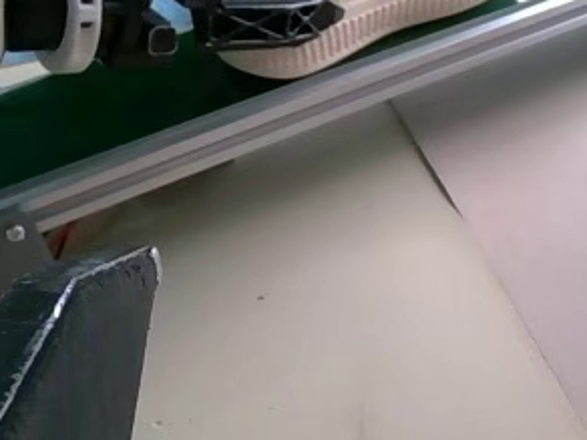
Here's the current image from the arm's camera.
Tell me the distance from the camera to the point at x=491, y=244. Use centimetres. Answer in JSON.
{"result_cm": 37.0}
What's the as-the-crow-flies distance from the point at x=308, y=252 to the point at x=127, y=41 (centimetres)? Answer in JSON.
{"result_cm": 12.6}
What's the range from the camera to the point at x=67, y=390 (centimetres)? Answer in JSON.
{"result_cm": 7.2}
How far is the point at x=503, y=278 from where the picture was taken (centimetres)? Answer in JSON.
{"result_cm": 35.3}
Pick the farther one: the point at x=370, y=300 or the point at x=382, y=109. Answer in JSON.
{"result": "point at x=382, y=109"}
